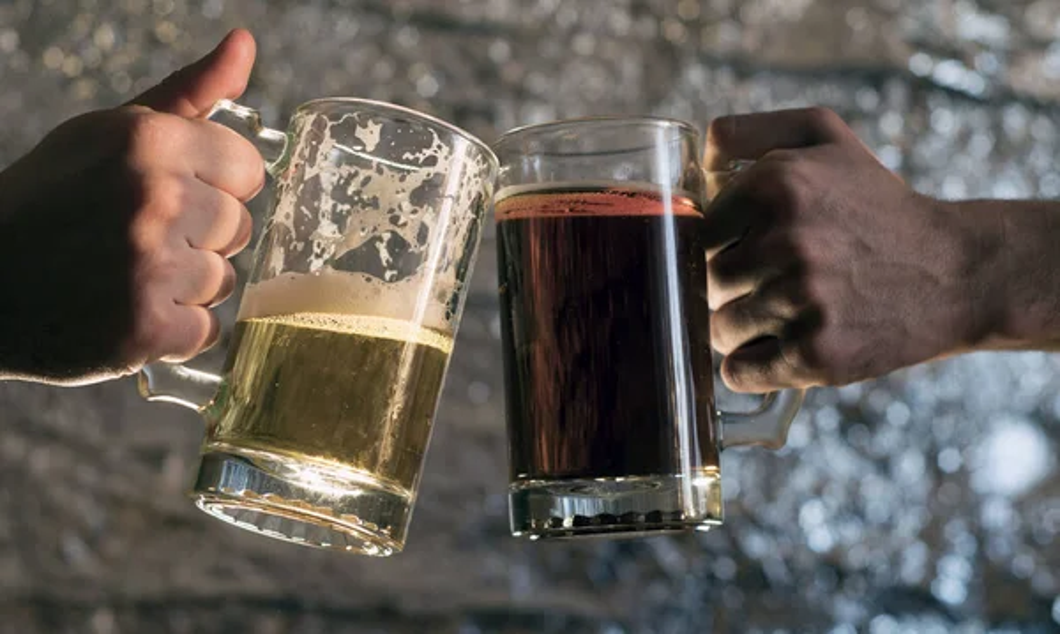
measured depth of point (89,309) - 61.9cm
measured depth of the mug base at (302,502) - 60.6cm
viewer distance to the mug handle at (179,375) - 62.5cm
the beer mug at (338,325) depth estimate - 61.0cm
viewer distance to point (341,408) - 60.6cm
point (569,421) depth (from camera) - 63.8cm
